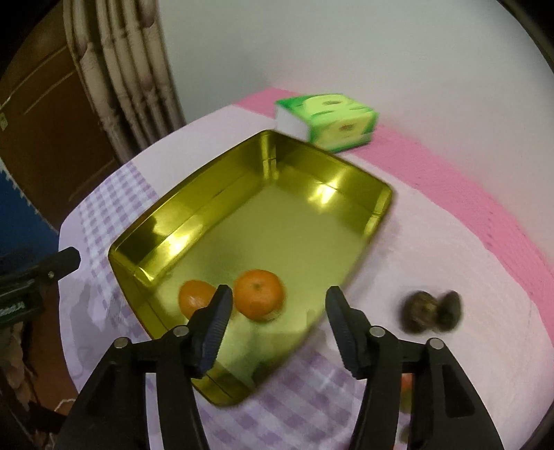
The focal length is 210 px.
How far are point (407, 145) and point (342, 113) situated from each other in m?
0.16

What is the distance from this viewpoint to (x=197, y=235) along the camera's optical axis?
0.715 ft

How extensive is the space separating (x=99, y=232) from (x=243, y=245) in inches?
8.82

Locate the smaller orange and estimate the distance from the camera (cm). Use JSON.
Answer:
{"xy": [194, 298], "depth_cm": 15.1}

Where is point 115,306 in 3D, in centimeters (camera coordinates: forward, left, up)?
(17.2, 17.6, -7.7)

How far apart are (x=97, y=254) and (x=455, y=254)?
0.46 meters

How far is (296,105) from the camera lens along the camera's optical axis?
0.26 m

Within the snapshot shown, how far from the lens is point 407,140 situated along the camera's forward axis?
1.063 feet

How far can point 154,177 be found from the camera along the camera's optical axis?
279 mm

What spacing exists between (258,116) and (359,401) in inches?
17.80

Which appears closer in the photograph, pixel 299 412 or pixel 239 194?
pixel 299 412

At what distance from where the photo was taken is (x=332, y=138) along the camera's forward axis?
26.5 centimetres

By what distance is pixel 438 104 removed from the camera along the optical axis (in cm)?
23.9

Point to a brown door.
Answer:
(45,114)

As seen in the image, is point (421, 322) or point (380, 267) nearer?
point (421, 322)

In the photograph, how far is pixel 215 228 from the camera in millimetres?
223

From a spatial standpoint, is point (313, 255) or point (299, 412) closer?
point (299, 412)

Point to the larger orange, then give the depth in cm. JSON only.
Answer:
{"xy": [259, 294], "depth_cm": 15.1}

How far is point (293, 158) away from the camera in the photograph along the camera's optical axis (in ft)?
0.83

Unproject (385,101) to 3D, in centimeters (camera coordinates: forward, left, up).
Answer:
(31.6, -20.8, 25.8)
